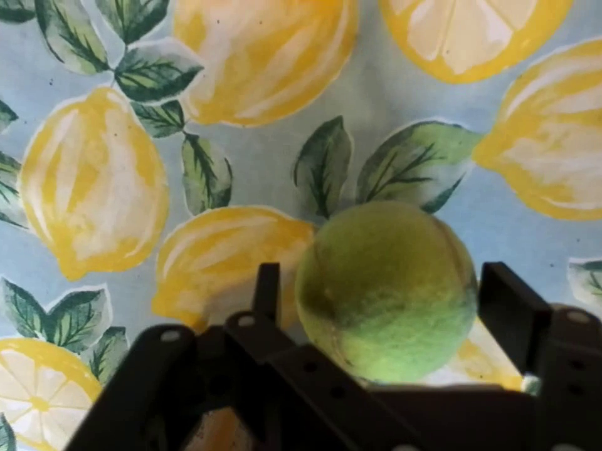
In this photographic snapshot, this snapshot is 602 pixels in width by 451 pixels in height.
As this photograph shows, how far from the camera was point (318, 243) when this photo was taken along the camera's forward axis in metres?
0.15

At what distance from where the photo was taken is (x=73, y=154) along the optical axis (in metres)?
0.21

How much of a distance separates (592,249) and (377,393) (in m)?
0.14

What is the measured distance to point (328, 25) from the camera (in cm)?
17.6

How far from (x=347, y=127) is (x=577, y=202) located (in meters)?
0.10

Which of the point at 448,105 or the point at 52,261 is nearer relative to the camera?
the point at 448,105

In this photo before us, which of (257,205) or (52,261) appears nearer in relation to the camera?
(257,205)

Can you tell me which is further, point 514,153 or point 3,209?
point 3,209

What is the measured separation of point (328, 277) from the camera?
0.471 ft

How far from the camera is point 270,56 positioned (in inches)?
7.17

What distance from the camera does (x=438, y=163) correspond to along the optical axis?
0.614 feet

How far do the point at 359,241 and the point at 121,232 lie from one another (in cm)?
12.6

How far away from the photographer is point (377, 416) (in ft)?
0.25

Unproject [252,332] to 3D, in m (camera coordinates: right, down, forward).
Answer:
(-0.012, 0.027, 0.114)

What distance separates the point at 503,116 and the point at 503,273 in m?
0.07

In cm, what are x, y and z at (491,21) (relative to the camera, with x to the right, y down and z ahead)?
(7.0, -7.5, 16.9)

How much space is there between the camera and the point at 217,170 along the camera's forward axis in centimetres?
20.0

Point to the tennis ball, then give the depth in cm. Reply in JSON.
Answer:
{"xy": [386, 288], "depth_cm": 13.5}
